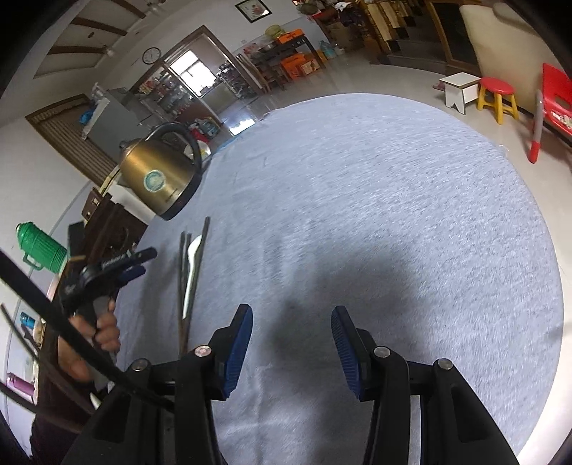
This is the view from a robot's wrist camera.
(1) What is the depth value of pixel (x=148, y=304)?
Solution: 34.4 centimeters.
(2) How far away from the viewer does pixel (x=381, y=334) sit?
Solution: 13.5 centimeters.
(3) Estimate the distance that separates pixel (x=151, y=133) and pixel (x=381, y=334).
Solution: 57.0 centimeters.
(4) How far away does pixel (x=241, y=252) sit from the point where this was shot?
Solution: 26.1 centimeters.
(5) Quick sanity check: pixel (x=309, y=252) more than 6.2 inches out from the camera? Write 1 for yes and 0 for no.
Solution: 1
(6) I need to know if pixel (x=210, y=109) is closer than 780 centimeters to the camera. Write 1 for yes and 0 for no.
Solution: 1
